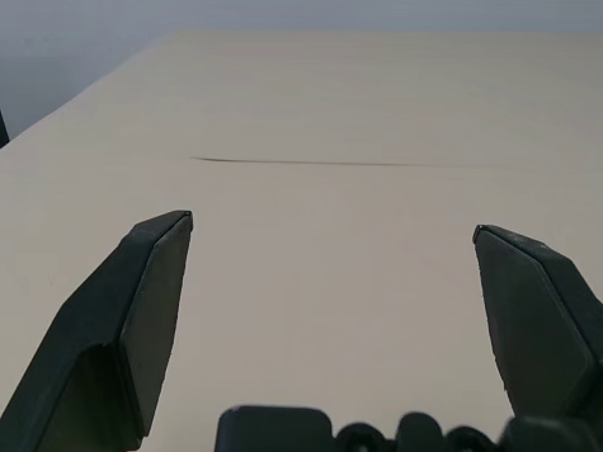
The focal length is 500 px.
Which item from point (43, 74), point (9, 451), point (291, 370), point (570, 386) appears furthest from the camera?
point (43, 74)

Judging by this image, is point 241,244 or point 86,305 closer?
point 86,305

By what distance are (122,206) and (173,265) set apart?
0.255m

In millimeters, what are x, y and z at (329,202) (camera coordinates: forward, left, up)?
(337, -19, 16)

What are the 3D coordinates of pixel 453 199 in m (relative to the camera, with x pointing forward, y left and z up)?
(0.329, -0.100, 0.017)

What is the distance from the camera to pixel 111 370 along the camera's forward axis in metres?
0.078

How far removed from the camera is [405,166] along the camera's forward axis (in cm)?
37.5

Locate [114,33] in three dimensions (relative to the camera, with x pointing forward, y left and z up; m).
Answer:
(1.060, 0.400, 0.413)

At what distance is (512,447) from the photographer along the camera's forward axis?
0.061 metres

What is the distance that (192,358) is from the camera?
22.1 cm

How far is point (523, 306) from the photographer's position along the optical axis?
99 millimetres

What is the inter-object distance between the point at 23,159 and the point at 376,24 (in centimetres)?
63.5

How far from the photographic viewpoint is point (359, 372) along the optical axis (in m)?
0.213

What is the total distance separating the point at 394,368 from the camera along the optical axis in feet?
0.699

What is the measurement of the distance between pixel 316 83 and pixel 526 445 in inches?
21.09

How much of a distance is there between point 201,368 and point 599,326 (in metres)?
0.169

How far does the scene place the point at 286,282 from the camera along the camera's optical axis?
26.6 cm

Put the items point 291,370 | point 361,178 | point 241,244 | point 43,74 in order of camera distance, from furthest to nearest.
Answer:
point 43,74
point 361,178
point 241,244
point 291,370

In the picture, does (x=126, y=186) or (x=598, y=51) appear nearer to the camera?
(x=126, y=186)

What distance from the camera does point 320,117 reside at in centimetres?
47.3

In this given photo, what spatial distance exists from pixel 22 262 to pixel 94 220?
53mm

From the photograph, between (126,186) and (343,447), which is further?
(126,186)

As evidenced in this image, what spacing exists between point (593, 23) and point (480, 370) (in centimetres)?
79.0
